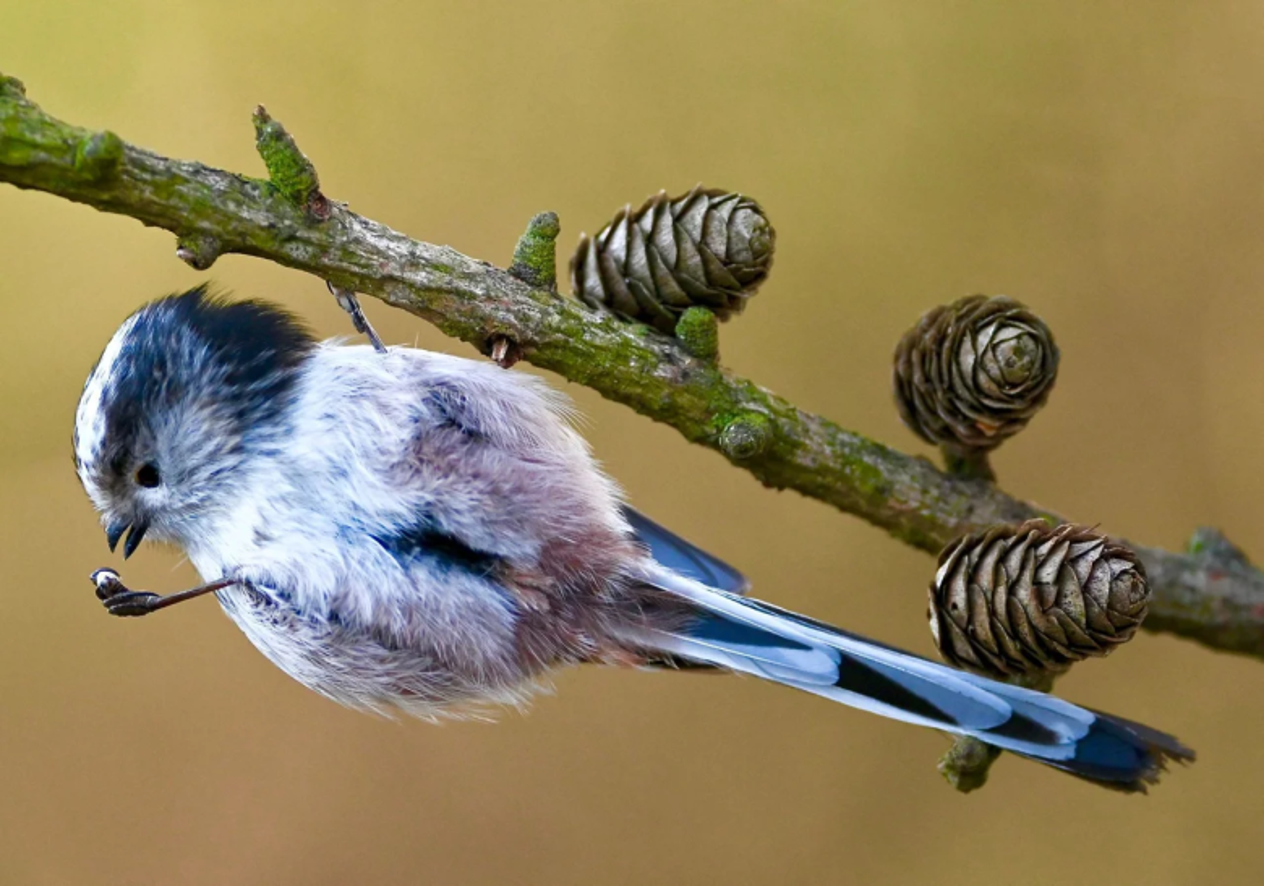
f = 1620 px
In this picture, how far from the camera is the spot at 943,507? 8.1 inches or so.
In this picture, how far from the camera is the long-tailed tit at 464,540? 7.8 inches or so.
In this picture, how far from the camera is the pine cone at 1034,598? 7.1 inches or so.
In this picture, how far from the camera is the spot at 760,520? 11.2 inches or so.
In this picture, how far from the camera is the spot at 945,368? 7.9 inches or so.
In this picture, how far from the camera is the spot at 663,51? 11.4 inches or so.
